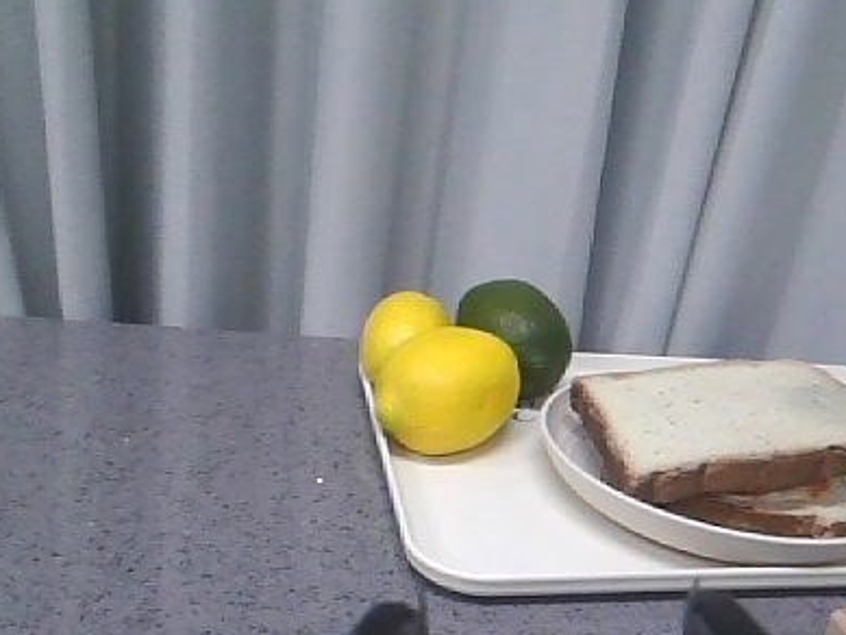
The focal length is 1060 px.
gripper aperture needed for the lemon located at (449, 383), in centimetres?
7.4 cm
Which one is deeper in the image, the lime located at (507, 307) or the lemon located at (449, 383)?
The lime
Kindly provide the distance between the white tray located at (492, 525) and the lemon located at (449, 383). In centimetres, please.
7.6 cm
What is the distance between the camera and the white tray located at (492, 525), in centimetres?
49.3 cm
